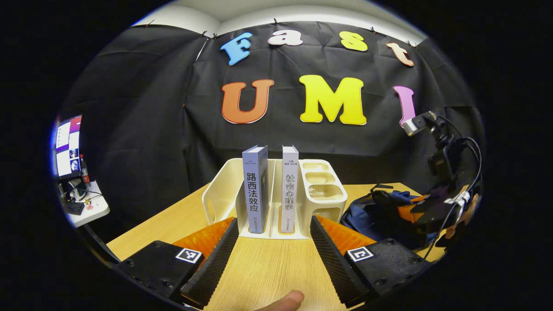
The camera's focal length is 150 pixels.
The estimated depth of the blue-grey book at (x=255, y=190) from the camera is 270 millimeters.
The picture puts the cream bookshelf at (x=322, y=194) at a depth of 338 millimeters.
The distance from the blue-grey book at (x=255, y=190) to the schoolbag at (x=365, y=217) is 307 millimeters.
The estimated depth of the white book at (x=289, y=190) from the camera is 274 millimeters.
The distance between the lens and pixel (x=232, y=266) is 179 millimeters.
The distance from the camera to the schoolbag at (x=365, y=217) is 304 millimeters.
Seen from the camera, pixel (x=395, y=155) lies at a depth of 590 millimeters.
